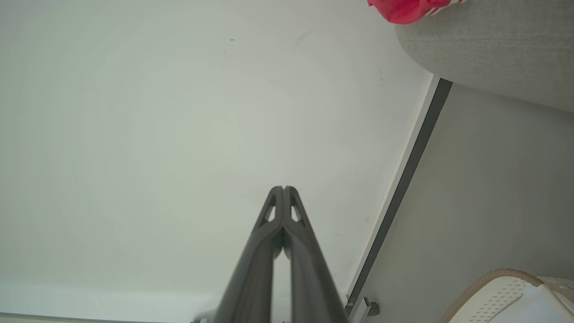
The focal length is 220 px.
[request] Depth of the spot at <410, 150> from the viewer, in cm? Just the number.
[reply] 67.7
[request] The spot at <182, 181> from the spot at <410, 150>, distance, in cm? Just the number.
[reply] 72.1
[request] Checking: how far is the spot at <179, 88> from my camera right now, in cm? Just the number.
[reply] 55.7
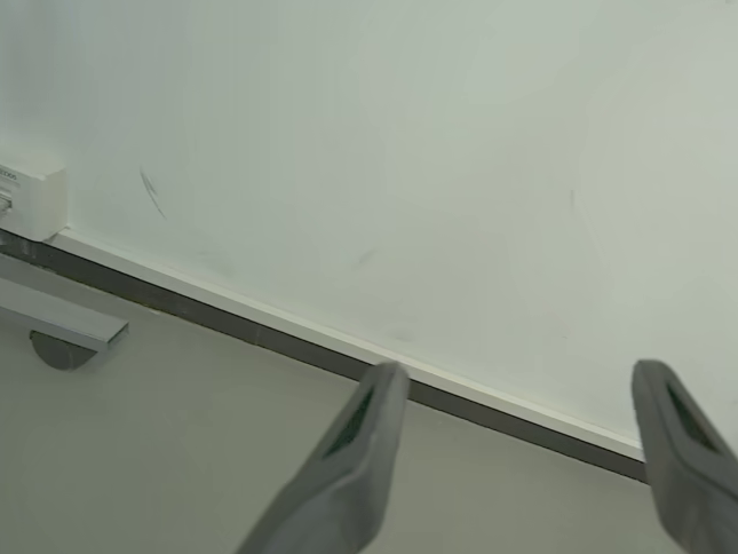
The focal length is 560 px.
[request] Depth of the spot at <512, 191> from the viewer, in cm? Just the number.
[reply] 63.4
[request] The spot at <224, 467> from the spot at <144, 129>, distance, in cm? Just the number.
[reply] 39.5
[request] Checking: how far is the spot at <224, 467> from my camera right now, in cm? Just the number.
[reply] 66.2
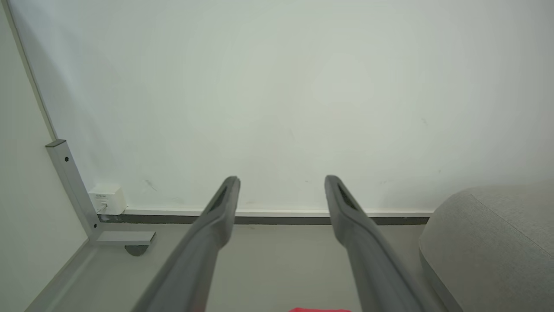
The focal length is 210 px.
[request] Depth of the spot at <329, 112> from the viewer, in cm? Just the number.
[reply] 64.0
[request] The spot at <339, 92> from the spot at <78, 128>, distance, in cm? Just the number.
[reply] 79.5
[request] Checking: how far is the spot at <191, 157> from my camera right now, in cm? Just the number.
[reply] 68.3
